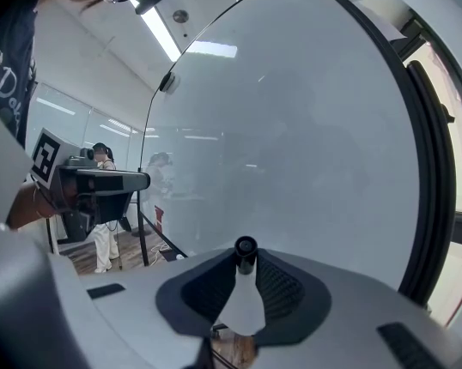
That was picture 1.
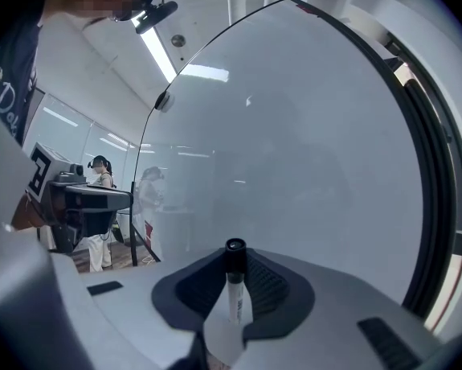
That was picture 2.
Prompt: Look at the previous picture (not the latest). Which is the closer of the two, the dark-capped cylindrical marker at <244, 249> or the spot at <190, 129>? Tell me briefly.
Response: The dark-capped cylindrical marker at <244, 249>, by the look of it.

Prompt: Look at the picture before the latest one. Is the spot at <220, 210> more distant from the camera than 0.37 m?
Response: no

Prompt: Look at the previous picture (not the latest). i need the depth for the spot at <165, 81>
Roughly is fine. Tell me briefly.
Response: The depth is 0.52 m.

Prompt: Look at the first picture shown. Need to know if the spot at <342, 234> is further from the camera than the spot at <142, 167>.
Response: no

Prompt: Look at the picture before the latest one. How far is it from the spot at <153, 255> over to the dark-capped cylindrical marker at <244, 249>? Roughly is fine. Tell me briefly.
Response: It comes to 2.51 m.

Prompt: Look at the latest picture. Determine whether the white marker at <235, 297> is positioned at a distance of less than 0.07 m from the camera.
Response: no

